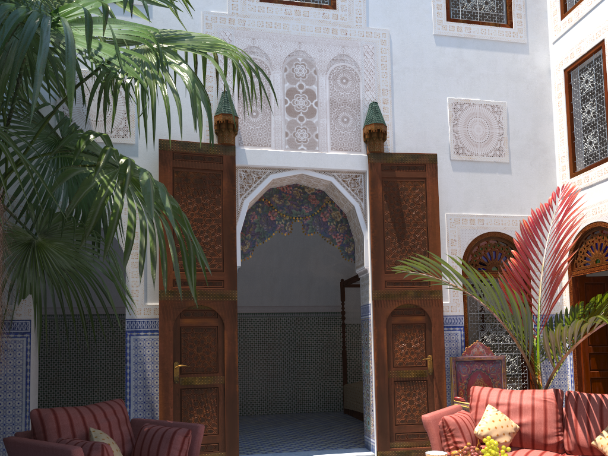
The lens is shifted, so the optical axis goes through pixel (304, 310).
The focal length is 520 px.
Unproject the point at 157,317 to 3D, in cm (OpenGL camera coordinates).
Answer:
(-110, -5, -390)

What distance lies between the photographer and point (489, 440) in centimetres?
257

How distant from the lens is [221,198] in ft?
13.0

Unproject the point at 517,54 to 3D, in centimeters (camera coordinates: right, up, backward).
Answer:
(191, 228, -466)

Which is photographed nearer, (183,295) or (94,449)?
(94,449)

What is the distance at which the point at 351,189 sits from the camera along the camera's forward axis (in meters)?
4.27

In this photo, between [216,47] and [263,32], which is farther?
[263,32]

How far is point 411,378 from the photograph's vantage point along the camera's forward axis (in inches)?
164

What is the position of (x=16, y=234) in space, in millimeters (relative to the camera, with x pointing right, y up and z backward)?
(-1877, 492, -3394)

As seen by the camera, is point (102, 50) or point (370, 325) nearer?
point (102, 50)

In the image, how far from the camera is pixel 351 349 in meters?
7.03

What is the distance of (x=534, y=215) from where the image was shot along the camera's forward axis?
12.3 feet

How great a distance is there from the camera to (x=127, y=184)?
2395 millimetres

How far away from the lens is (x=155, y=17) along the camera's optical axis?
4.06 m

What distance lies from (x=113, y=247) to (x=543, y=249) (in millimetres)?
4917

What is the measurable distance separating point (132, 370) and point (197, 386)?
0.50 m

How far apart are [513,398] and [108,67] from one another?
9.46 ft

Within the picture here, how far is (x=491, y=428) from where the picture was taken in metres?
3.00

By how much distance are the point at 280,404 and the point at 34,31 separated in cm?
545

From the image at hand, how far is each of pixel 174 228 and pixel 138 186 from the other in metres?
0.58

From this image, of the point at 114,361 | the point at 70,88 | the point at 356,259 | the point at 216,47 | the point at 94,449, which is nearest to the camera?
the point at 70,88

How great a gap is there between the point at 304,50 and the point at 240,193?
1.32 metres

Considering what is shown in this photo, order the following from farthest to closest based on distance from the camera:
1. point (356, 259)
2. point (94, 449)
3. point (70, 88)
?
point (356, 259), point (94, 449), point (70, 88)
